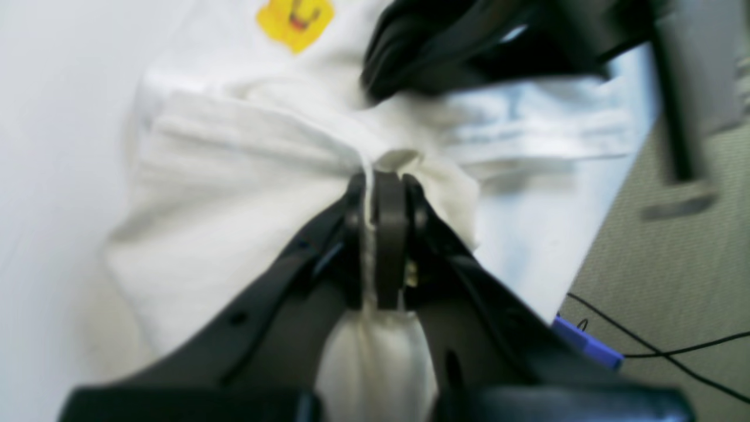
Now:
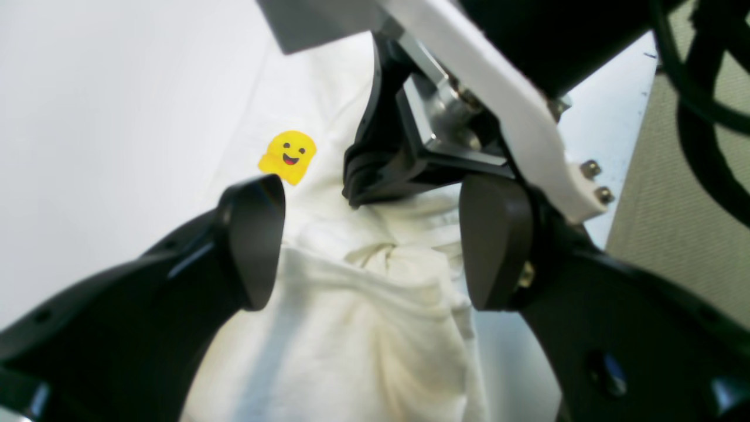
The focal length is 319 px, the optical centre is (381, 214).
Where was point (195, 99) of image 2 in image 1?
out of view
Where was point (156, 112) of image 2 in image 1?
out of view
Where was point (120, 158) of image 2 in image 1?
out of view
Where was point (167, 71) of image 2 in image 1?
out of view
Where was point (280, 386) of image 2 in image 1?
hidden
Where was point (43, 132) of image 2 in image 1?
out of view
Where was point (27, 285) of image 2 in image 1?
out of view
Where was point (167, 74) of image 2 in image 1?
out of view
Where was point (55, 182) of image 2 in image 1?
out of view
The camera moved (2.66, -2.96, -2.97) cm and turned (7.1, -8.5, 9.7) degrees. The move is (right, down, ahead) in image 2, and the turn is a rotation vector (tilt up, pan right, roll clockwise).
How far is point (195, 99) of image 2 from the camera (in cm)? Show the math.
Same point in image 1: out of view, so can't triangulate
Estimated depth ~ 20.9 cm
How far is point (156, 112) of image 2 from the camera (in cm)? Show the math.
Same point in image 1: out of view, so can't triangulate
Estimated depth ~ 21.0 cm
